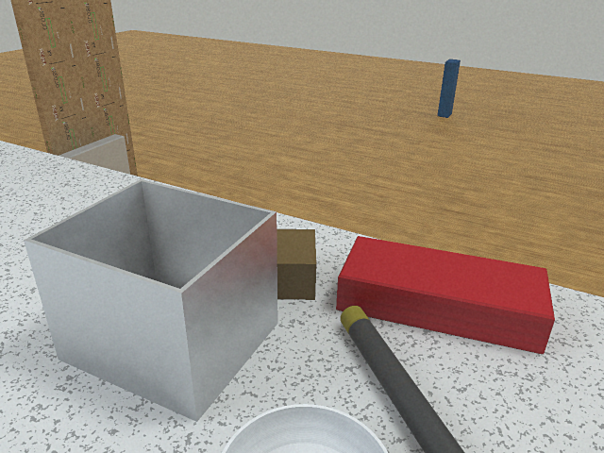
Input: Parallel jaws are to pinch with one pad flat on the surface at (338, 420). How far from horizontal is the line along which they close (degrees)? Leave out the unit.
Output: 12
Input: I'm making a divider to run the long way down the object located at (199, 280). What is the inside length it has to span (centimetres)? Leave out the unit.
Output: 8
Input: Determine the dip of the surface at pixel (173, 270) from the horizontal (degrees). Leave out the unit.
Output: 90
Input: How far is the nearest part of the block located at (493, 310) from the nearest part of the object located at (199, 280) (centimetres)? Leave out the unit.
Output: 3
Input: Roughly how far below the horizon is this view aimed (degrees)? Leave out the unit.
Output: 29
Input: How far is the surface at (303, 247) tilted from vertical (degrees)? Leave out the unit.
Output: 90
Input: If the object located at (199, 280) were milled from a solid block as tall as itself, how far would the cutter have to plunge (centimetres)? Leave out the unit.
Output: 6
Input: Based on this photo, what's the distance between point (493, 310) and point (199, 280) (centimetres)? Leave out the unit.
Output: 14
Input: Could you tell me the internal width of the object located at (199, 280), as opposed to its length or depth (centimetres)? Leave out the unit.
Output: 7
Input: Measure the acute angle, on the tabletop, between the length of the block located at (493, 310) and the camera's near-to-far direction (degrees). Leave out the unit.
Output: 72
